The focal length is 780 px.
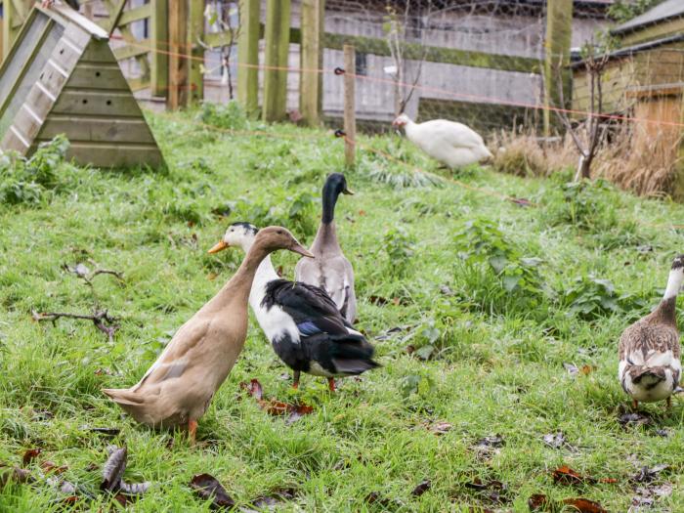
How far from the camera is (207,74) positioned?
15.9m

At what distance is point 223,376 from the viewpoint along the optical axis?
10.8 ft

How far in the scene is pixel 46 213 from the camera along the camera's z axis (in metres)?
6.48

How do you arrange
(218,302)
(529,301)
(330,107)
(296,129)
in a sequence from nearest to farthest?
(218,302) < (529,301) < (296,129) < (330,107)

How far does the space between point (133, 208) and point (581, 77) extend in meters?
8.95

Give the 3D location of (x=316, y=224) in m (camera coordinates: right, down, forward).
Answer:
(-0.21, -0.27, 6.43)

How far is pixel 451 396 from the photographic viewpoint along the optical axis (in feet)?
13.2

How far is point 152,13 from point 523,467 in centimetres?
1049

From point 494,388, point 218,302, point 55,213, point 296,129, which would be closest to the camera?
point 218,302

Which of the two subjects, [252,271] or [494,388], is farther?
[494,388]

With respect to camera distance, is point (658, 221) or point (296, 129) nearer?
point (658, 221)

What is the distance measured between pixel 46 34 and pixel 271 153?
9.06 ft

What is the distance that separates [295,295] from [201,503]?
1430 mm

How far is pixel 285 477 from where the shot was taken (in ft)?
10.1

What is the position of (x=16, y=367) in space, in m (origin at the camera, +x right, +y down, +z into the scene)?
(-1.50, 0.51, 3.58)

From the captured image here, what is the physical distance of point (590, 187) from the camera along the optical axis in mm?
7020

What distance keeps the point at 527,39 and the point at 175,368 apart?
16451 millimetres

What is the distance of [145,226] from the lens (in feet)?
20.5

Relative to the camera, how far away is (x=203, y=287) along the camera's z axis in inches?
211

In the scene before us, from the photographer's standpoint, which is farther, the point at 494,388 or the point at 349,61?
the point at 349,61

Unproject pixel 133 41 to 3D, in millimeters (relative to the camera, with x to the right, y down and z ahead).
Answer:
(-3369, -3472, 12578)

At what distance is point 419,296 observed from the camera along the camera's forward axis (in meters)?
5.43

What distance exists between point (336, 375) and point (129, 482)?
1.25m
